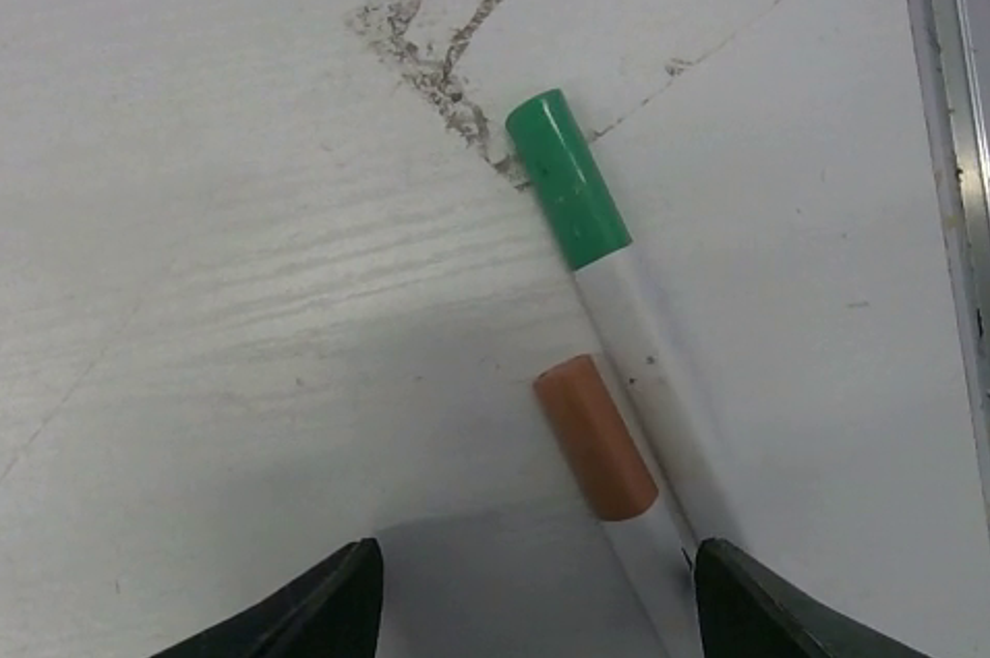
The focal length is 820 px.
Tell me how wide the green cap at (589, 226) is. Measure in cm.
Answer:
Just about 1.2 cm.
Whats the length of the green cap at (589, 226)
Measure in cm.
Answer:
close to 3.1 cm
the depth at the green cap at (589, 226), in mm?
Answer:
Depth: 149 mm.
